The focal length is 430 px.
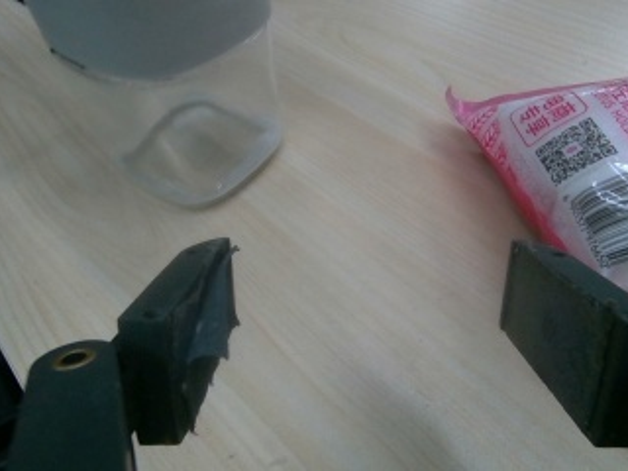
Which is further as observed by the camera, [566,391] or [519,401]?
[519,401]

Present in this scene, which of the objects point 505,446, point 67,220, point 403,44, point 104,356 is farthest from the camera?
point 403,44

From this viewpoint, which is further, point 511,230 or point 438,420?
point 511,230

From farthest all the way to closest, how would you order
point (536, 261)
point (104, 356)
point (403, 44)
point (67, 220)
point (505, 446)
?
point (403, 44) → point (67, 220) → point (505, 446) → point (536, 261) → point (104, 356)

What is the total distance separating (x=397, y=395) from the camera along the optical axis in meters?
0.142

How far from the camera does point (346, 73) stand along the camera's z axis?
0.849 feet

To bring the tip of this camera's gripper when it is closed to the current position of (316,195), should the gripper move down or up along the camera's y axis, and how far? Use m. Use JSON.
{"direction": "up", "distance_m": 0.025}

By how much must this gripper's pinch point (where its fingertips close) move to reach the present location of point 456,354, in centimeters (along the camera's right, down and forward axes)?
(3.8, 3.6, 3.8)

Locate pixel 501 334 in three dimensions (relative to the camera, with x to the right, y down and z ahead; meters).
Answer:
(0.068, 0.036, 0.153)

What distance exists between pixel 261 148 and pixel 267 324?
0.326 ft

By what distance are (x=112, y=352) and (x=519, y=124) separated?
0.168 m

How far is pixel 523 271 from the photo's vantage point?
9.2 cm

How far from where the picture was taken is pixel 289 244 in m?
0.183

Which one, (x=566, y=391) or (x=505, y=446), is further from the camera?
(x=505, y=446)

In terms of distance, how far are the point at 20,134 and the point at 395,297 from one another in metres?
0.222

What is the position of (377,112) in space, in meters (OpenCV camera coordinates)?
(0.035, -0.068, 0.234)

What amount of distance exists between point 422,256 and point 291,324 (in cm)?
6.1

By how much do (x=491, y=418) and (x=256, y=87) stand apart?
0.691 ft

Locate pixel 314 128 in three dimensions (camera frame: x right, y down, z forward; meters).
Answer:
(0.001, -0.057, 0.229)

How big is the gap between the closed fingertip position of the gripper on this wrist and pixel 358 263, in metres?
0.063

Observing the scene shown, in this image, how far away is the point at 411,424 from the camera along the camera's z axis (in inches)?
5.37

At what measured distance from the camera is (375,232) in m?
0.184

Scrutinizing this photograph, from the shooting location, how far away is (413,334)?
0.155m

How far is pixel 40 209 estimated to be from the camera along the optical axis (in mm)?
204

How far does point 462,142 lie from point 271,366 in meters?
0.146

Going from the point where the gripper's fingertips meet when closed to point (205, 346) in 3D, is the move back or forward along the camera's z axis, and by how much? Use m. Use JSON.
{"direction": "back", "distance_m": 0.032}

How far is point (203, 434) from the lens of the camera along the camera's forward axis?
0.139 meters
